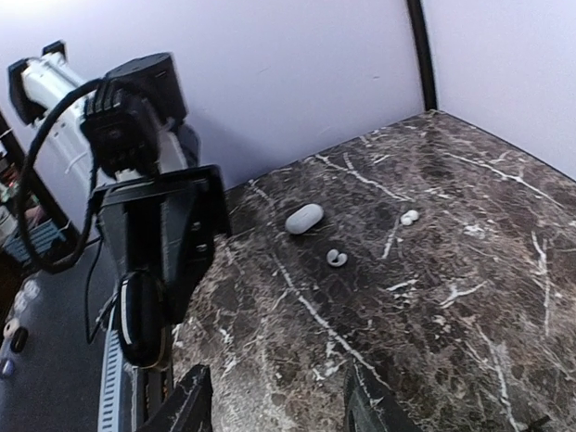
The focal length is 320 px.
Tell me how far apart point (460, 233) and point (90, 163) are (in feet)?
1.83

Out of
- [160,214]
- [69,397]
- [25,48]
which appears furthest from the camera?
[25,48]

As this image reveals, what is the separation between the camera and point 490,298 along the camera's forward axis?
318mm

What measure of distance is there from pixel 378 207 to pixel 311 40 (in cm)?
41.1

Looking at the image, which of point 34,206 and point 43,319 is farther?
point 34,206

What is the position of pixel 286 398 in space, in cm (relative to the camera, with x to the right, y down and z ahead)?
(-0.1, 19.6, 30.5)

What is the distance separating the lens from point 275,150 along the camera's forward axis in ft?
2.46

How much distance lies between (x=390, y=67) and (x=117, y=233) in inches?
29.92

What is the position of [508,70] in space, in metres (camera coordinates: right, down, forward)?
(0.437, -0.285, 0.479)

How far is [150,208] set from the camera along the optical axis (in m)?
0.20

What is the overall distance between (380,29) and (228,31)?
0.36m

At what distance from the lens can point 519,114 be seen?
50.3cm

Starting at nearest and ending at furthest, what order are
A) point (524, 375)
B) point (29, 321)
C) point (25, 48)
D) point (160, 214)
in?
point (160, 214), point (524, 375), point (25, 48), point (29, 321)

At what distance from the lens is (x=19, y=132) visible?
527mm

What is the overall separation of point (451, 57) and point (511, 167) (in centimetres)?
32.3

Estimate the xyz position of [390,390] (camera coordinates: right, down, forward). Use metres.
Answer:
(0.105, 0.177, 0.279)

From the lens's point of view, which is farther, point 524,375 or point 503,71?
point 503,71

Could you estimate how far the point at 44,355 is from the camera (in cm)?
43.3

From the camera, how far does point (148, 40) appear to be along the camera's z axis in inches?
21.27

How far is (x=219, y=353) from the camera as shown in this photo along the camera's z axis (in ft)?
1.22

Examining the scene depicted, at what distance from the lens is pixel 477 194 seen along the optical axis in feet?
1.51

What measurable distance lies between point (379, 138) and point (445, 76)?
0.26m

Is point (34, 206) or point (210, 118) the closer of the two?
point (210, 118)
